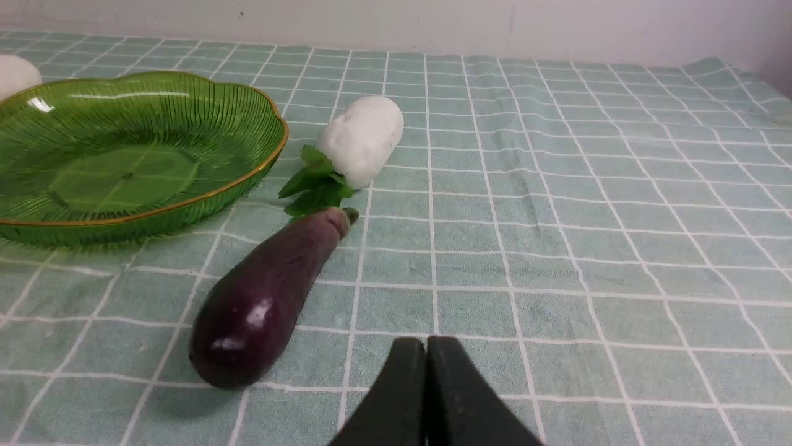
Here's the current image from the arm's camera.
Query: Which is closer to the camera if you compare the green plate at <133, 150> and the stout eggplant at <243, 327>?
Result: stout eggplant
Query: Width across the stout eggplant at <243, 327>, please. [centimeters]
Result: 4.1
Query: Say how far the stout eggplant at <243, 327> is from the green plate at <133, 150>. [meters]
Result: 0.284
